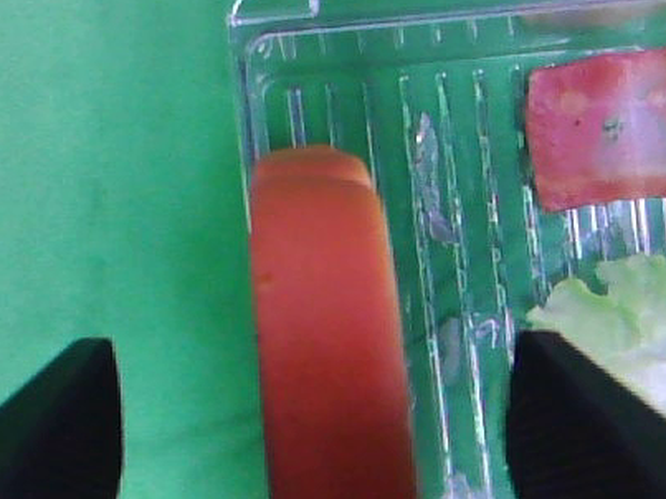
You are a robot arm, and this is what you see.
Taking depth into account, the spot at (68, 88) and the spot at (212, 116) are four centimetres apart.
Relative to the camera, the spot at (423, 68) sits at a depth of twenty-four centimetres.
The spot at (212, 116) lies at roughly twenty-three centimetres from the camera.
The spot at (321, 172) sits twelve centimetres from the camera.
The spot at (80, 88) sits twenty-two centimetres from the camera.
